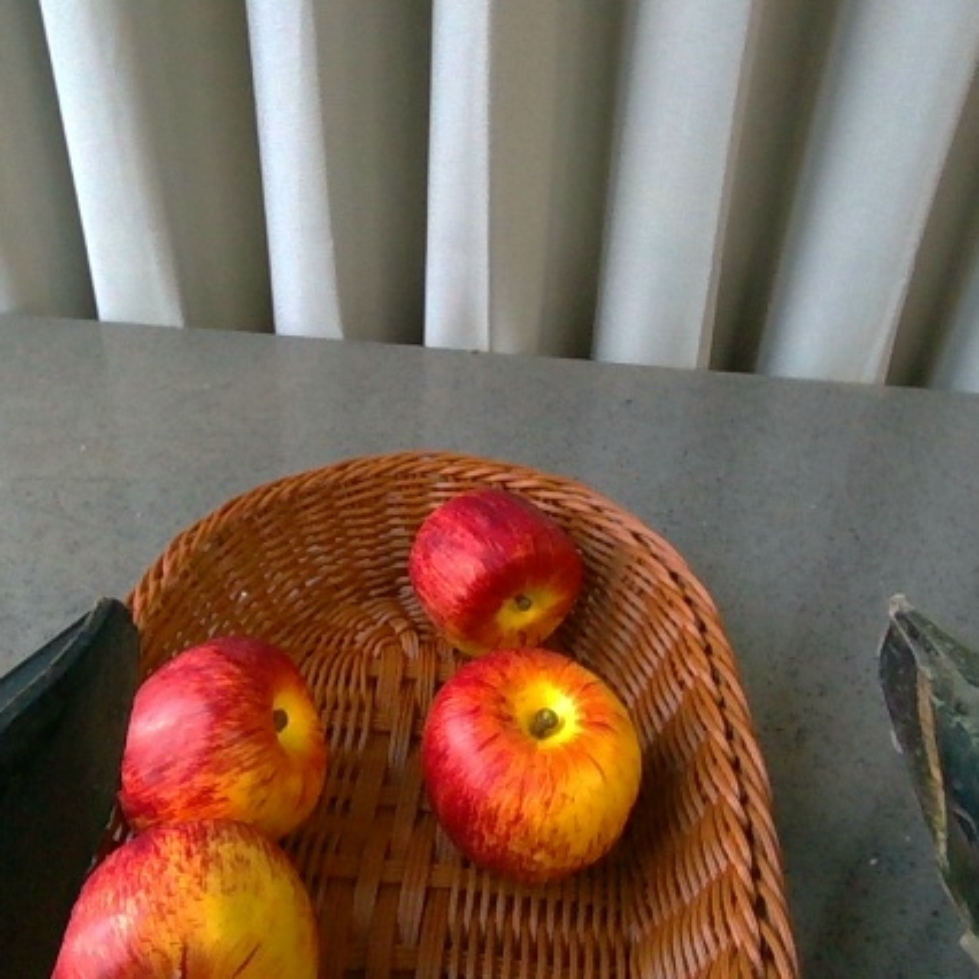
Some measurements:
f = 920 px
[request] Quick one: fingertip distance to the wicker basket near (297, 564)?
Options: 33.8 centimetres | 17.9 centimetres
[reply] 33.8 centimetres
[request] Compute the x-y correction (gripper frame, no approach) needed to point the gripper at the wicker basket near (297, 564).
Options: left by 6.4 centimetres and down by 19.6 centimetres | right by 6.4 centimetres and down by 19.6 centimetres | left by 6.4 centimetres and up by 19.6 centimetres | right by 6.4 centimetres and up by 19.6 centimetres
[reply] left by 6.4 centimetres and down by 19.6 centimetres
